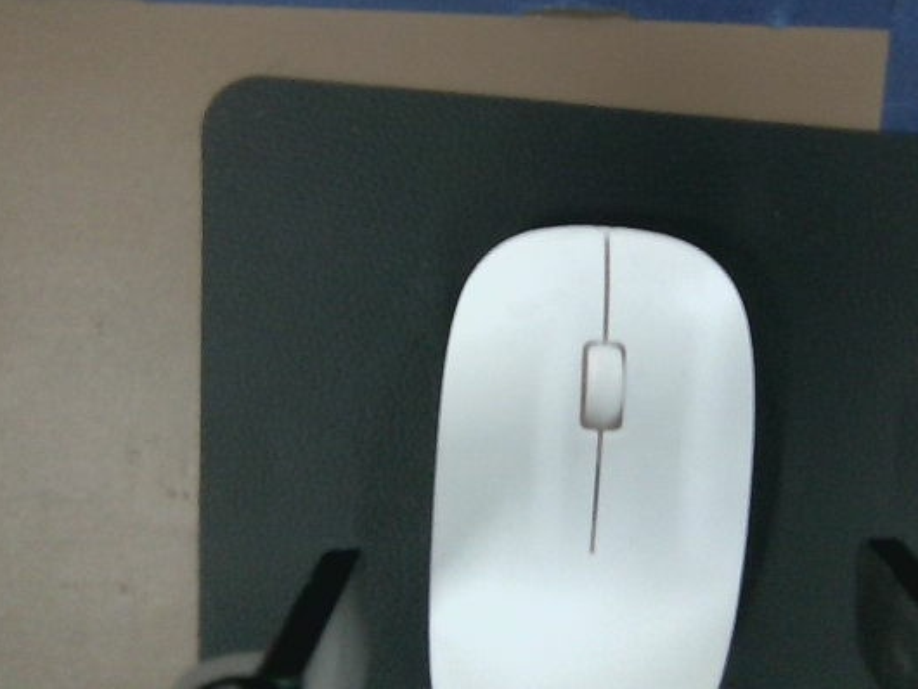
How far left or right, up or down, and forward or back must the fingertips move to reach the mouse?
0.1 inches left / 1.2 inches up / 0.6 inches back

